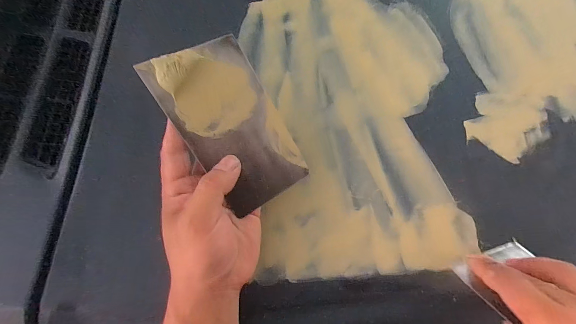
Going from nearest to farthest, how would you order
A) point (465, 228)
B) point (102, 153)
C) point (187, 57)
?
point (187, 57) < point (465, 228) < point (102, 153)

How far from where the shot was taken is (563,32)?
335mm

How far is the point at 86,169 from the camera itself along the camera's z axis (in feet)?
0.969

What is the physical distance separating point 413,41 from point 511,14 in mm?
129

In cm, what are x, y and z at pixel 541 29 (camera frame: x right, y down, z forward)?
(29.7, -15.5, 33.5)

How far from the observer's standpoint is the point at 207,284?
0.664ft

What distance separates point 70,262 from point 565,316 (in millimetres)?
392

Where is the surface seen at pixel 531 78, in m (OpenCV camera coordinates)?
(0.273, -0.094, 0.321)

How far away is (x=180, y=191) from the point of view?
22.0 cm

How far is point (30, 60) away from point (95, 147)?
12.5 cm

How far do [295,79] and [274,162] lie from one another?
0.113 m

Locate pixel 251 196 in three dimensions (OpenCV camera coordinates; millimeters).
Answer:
(-31, 29, 239)

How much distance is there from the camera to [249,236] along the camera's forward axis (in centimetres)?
24.0

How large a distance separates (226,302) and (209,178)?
0.316 feet

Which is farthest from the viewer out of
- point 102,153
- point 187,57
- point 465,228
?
point 102,153

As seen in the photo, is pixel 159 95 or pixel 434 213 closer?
pixel 159 95

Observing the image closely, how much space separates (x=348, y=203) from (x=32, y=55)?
0.380 metres

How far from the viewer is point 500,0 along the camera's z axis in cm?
34.2

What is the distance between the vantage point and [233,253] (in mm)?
213

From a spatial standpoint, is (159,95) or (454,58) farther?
(454,58)

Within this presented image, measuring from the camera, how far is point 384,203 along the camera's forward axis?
28.1 centimetres

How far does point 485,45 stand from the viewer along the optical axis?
0.325 metres

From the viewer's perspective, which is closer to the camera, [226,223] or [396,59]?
[226,223]
